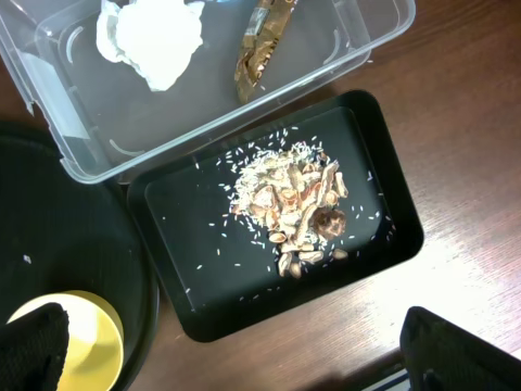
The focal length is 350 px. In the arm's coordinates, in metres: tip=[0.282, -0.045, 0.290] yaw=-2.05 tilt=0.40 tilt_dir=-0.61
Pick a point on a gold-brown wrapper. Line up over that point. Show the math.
Gold-brown wrapper: pixel (270, 16)
Where the gripper would land: (219, 216)
Offset right in the image: about 0.050 m
Offset up in the image: about 0.205 m
Image right, in the arm's axes = (cos(yaw), sin(yaw)) = (cos(-2.05), sin(-2.05)) = (-0.461, -0.887)
Image up, in the arm's axes = (-sin(yaw), cos(yaw)) = (0.887, -0.461)
Move = offset right * image right + offset up * image up = 0.050 * (-0.461, -0.887) + 0.205 * (0.887, -0.461) = (0.159, -0.139) m
Target = tip + move = (0.282, -0.045) + (0.159, -0.139) = (0.441, -0.184) m
Length of the move = sqrt(0.159^2 + (-0.139)^2) = 0.211 m
Already lined up (within 0.02 m)? 0.211 >= 0.02, so no
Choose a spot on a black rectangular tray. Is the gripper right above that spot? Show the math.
Black rectangular tray: pixel (225, 286)
Where the gripper would land: (219, 216)
Offset right in the image: about 0.007 m
Offset up in the image: about -0.079 m
Image right, in the arm's axes = (cos(yaw), sin(yaw)) = (cos(-2.05), sin(-2.05)) = (-0.461, -0.887)
Image up, in the arm's axes = (-sin(yaw), cos(yaw)) = (0.887, -0.461)
Move = offset right * image right + offset up * image up = 0.007 * (-0.461, -0.887) + (-0.079) * (0.887, -0.461) = (-0.073, 0.030) m
Target = tip + move = (0.282, -0.045) + (-0.073, 0.030) = (0.209, -0.015) m
Length of the move = sqrt((-0.073)^2 + 0.030^2) = 0.079 m
Lined up (within 0.02 m)? 0.079 >= 0.02, so no
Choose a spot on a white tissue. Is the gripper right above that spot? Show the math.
White tissue: pixel (150, 30)
Where the gripper would land: (219, 216)
Offset right in the image: about -0.064 m
Offset up in the image: about 0.172 m
Image right, in the arm's axes = (cos(yaw), sin(yaw)) = (cos(-2.05), sin(-2.05)) = (-0.461, -0.887)
Image up, in the arm's axes = (-sin(yaw), cos(yaw)) = (0.887, -0.461)
Move = offset right * image right + offset up * image up = -0.064 * (-0.461, -0.887) + 0.172 * (0.887, -0.461) = (0.182, -0.023) m
Target = tip + move = (0.282, -0.045) + (0.182, -0.023) = (0.464, -0.068) m
Length of the move = sqrt(0.182^2 + (-0.023)^2) = 0.183 m
Lined up (within 0.02 m)? 0.183 >= 0.02, so no
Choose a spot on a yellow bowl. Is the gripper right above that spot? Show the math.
Yellow bowl: pixel (97, 332)
Where the gripper would land: (219, 216)
Offset right in the image: about -0.134 m
Offset up in the image: about -0.130 m
Image right, in the arm's axes = (cos(yaw), sin(yaw)) = (cos(-2.05), sin(-2.05)) = (-0.461, -0.887)
Image up, in the arm's axes = (-sin(yaw), cos(yaw)) = (0.887, -0.461)
Move = offset right * image right + offset up * image up = -0.134 * (-0.461, -0.887) + (-0.130) * (0.887, -0.461) = (-0.054, 0.179) m
Target = tip + move = (0.282, -0.045) + (-0.054, 0.179) = (0.228, 0.134) m
Length of the move = sqrt((-0.054)^2 + 0.179^2) = 0.187 m
Lined up (within 0.02 m)? 0.187 >= 0.02, so no
